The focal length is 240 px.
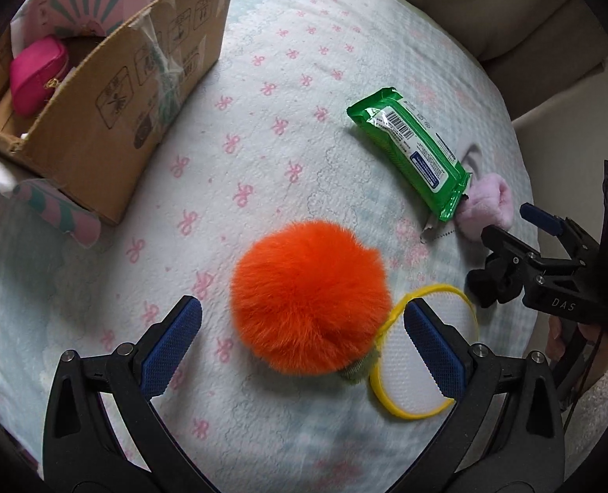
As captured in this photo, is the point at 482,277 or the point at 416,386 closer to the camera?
the point at 416,386

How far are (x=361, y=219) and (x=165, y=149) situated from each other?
0.476 ft

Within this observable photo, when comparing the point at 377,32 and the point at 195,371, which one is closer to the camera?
the point at 195,371

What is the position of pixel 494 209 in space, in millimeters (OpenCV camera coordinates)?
(163, -29, 156)

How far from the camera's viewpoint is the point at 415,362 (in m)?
0.144

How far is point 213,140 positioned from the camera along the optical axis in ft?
0.465

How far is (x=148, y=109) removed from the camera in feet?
0.306

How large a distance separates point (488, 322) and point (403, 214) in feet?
0.557

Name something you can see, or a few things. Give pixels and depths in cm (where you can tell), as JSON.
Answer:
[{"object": "orange fluffy pompom", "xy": [309, 294], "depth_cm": 8.4}, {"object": "cardboard box", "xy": [108, 96]}, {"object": "yellow-rimmed mesh hoop", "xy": [403, 372]}, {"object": "pink pouch", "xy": [36, 79]}]

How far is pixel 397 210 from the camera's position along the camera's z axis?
0.178m

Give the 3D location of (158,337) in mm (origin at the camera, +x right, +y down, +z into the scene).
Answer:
(-56, 36, 76)

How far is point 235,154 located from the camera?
0.145 meters

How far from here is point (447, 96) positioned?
0.787ft

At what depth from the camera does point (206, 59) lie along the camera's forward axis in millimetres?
128

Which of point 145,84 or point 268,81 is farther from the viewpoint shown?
point 268,81

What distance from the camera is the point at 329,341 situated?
83 millimetres

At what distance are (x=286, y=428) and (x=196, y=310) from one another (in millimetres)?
98

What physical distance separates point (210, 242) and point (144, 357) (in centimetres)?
8.0
